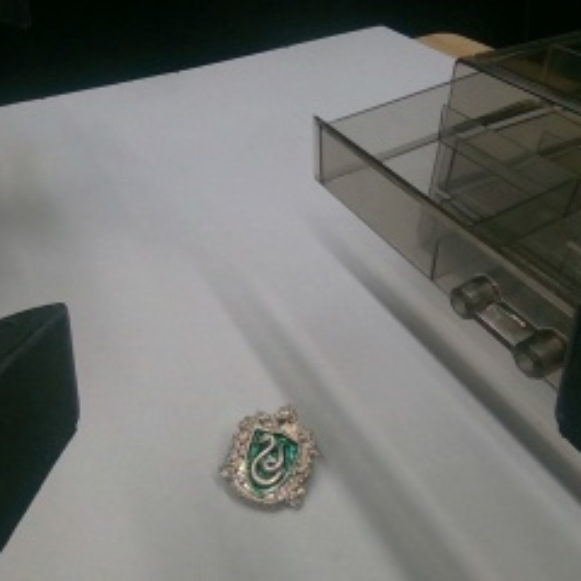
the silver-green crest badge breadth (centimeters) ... 3.1
